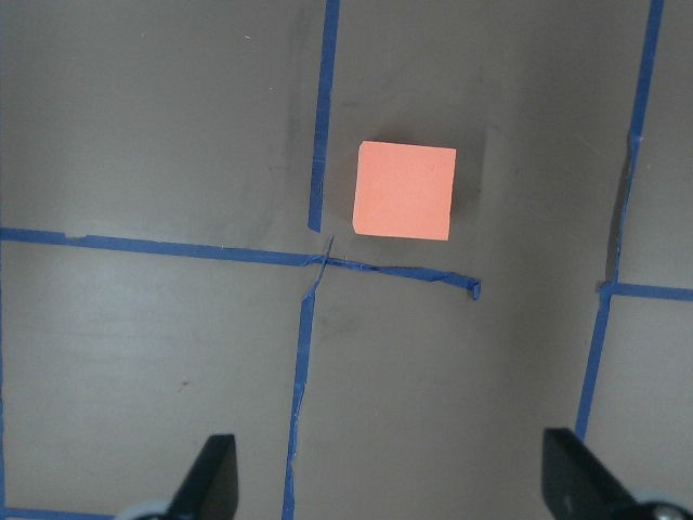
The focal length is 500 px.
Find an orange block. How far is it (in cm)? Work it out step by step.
Pixel: (405, 179)
Opposite edges: (356, 187), (450, 194)
Size in the image = √((450 − 356)² + (194 − 187)²) = 94 px
Real size ≈ 6.1 cm
Depth = focal length × real size ÷ size in the image = 500 × 6.1 ÷ 94 = 32.4 cm
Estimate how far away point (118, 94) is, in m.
0.368
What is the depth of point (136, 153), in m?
0.376
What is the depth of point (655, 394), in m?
0.419
